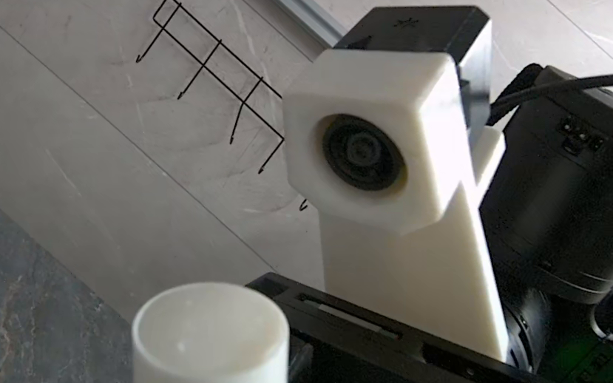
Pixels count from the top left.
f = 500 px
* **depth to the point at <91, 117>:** 683 mm.
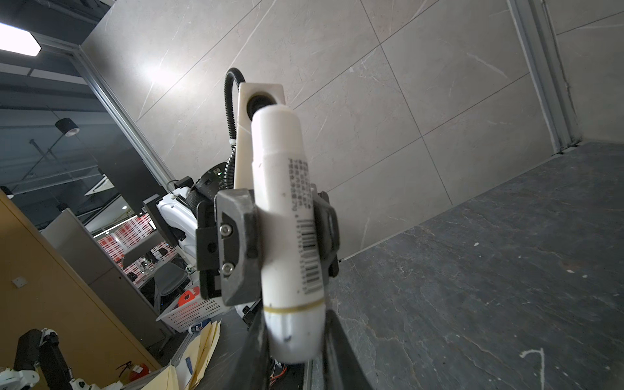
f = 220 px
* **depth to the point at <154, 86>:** 690 mm.
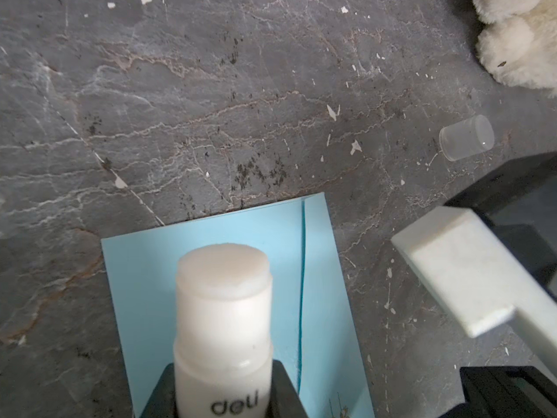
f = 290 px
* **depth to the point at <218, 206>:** 124 mm.
